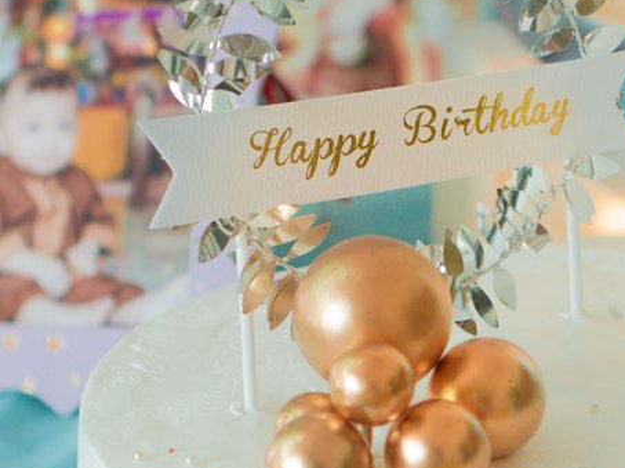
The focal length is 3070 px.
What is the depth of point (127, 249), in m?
1.066
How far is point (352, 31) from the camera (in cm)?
112.7
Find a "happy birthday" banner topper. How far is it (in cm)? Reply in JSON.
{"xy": [388, 140], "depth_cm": 83.2}
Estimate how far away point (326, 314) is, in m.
0.812
